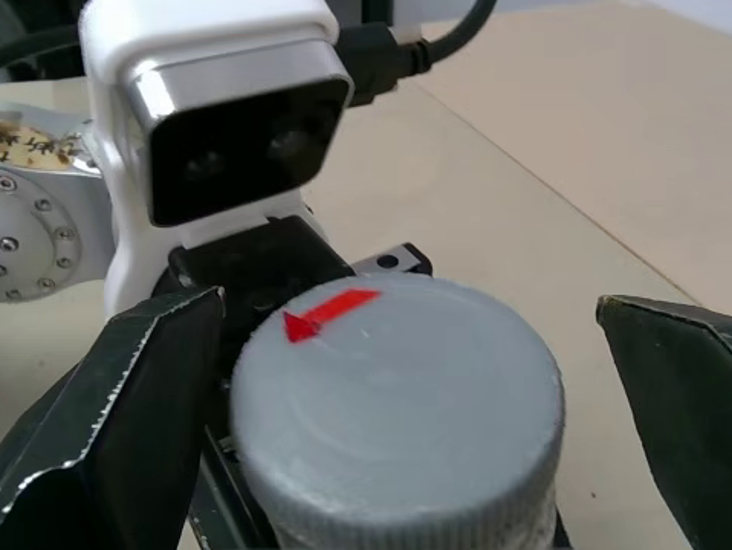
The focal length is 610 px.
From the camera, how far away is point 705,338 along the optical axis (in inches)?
2.89

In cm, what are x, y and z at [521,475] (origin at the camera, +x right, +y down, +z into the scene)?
(1.8, 2.3, 7.1)

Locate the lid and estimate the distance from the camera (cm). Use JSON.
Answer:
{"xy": [396, 408], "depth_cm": 7.6}

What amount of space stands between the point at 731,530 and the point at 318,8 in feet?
0.332

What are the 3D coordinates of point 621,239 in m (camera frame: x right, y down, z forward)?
(0.150, -0.021, 0.351)

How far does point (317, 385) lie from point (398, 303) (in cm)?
1.9

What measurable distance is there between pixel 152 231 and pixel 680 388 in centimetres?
10.6

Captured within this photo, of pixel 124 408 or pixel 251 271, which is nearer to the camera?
pixel 124 408

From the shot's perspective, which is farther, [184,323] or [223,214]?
[223,214]

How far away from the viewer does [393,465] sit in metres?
0.072

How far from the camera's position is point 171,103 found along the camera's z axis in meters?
0.095

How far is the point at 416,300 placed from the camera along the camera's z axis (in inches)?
3.59

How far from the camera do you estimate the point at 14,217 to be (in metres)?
0.172

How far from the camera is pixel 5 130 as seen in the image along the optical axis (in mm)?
176

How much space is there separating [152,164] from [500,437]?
0.237 ft

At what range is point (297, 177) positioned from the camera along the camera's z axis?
5.15 inches

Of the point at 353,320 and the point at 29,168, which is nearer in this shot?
the point at 353,320

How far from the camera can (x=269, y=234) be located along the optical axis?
0.472 feet
